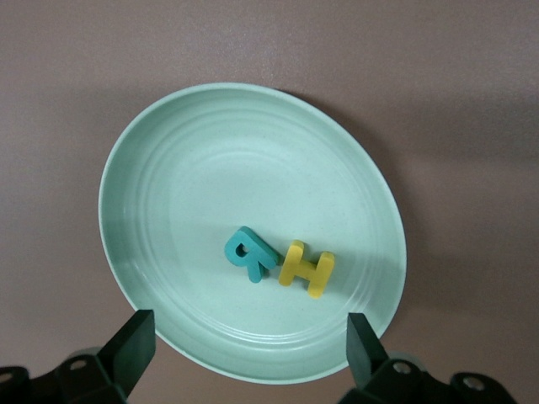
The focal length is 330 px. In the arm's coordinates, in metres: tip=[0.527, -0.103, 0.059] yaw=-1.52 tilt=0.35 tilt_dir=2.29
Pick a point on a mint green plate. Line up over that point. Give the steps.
Mint green plate: at (220, 157)
Where the gripper would land: (278, 278)
Gap right in the image: about -0.039 m
Gap up in the image: about 0.075 m
Image right, in the arm's axes = (cos(yaw), sin(yaw)) = (cos(-1.52), sin(-1.52)) = (0.051, -0.999)
Image up, in the arm's axes = (-sin(yaw), cos(yaw)) = (0.999, 0.051)
Move = gap right * image right + gap up * image up = -0.039 * (0.051, -0.999) + 0.075 * (0.999, 0.051) = (0.073, 0.043) m
New position = tip + move = (0.527, -0.103) + (0.073, 0.043) = (0.600, -0.060) m
Length of the move = sqrt(0.073^2 + 0.043^2) = 0.085 m
Lined up before the move (within 0.02 m)? 0.085 >= 0.02, so no
